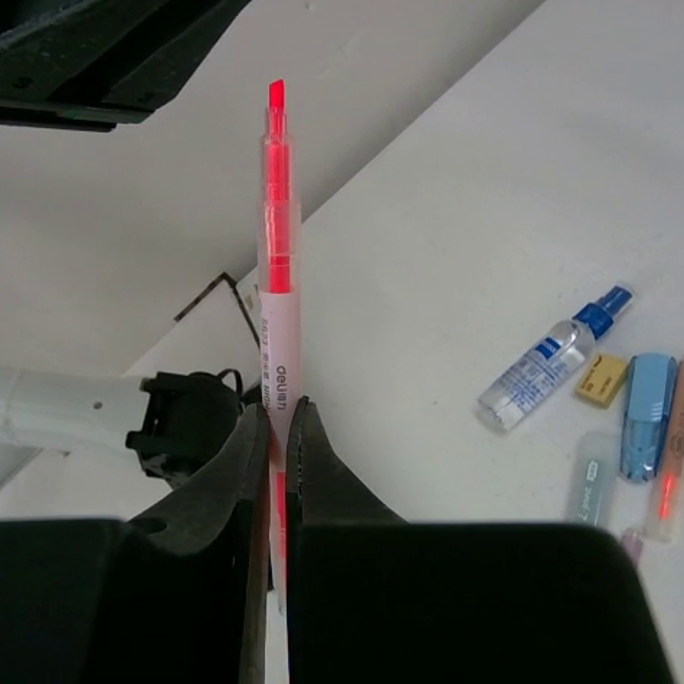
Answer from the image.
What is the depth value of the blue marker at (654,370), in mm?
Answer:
361 millimeters
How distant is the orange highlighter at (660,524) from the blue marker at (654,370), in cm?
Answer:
10 centimeters
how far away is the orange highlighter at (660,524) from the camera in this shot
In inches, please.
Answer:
13 inches
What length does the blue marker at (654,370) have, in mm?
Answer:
84 millimeters
